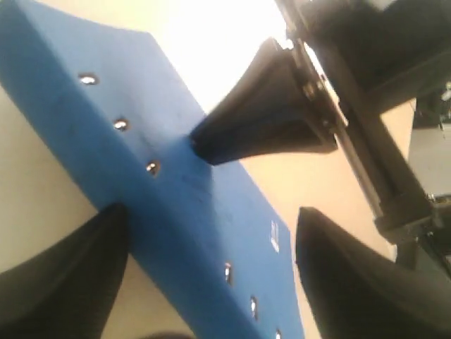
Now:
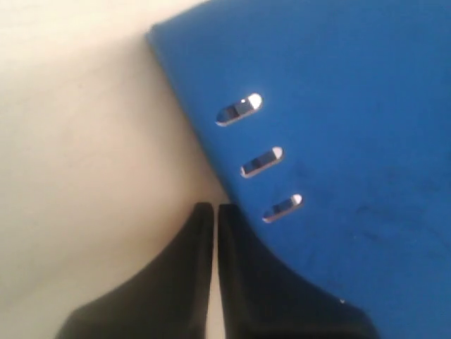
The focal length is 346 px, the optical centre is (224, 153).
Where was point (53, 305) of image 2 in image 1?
out of view
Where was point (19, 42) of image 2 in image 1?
out of view
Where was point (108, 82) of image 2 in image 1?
out of view
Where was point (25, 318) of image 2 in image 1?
out of view
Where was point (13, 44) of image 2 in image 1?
out of view
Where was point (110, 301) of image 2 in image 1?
on the gripper
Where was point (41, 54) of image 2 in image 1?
out of view
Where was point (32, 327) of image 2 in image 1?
out of view
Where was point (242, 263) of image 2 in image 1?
on the gripper
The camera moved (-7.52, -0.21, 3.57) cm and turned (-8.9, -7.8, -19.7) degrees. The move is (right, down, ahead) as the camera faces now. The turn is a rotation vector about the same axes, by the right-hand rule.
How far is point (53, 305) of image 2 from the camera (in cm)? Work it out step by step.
Match in image 1: out of view, so can't triangulate
Estimated depth ~ 9.5 cm
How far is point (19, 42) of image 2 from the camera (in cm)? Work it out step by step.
Match in image 1: out of view, so can't triangulate
Estimated depth ~ 9.2 cm
